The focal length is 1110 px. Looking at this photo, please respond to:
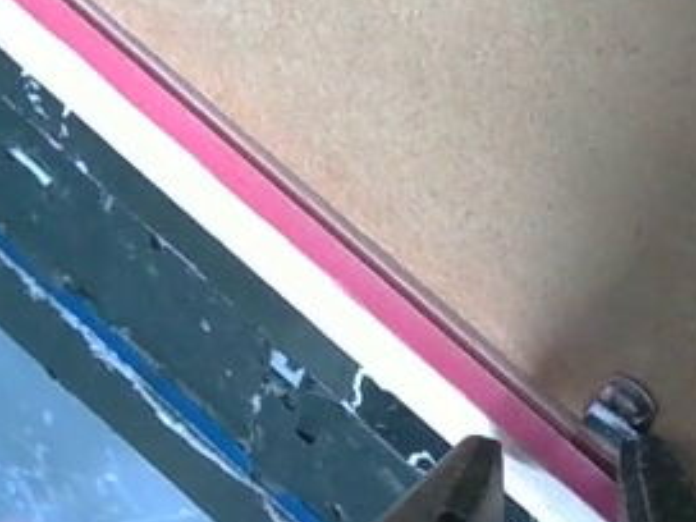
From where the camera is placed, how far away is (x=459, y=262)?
14.7cm

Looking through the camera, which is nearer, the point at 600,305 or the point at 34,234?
the point at 600,305

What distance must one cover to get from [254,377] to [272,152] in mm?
110

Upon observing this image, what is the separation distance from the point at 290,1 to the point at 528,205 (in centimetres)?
3.7

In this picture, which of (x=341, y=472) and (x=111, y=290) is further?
(x=111, y=290)

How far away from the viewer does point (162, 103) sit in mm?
169

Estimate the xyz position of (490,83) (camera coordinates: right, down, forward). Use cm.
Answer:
(1.6, -2.0, 12.3)

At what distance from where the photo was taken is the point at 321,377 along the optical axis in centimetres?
23.4

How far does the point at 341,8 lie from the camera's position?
5.25 inches

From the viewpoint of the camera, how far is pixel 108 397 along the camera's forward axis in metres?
0.34

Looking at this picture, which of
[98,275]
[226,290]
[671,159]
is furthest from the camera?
[98,275]

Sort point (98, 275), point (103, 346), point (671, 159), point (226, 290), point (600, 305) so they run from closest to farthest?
point (671, 159), point (600, 305), point (226, 290), point (98, 275), point (103, 346)

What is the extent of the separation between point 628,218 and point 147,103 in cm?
7.8

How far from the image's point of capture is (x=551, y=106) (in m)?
0.12

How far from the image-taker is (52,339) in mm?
340

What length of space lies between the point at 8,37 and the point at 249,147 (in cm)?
4.2

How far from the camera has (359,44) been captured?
135 mm

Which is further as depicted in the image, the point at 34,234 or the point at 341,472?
the point at 34,234

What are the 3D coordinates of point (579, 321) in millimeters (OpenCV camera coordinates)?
(29, 7, 137)

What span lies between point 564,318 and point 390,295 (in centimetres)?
3.0

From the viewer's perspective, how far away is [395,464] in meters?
0.23

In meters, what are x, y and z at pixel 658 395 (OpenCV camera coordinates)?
(0.039, 0.017, 0.135)

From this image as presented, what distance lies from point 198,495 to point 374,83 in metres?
0.22
